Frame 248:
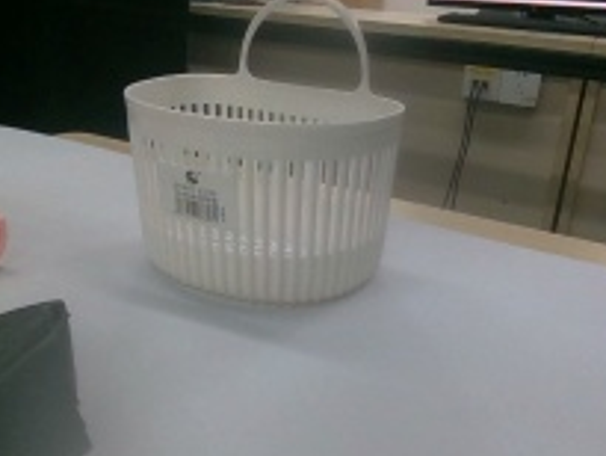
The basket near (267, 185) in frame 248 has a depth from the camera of 31.9 cm.
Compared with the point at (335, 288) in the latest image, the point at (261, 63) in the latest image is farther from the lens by 136.9 cm.
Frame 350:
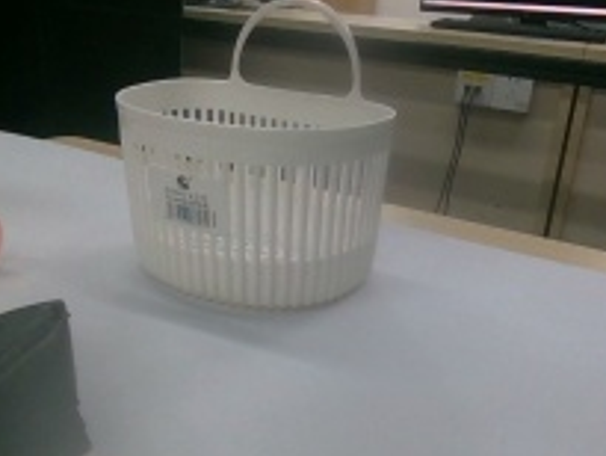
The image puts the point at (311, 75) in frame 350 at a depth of 165.8 cm.
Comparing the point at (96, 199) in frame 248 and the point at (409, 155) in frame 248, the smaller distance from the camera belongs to the point at (96, 199) in frame 248.
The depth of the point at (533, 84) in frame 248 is 141.3 cm.
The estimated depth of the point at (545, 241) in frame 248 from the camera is 52.9 cm.
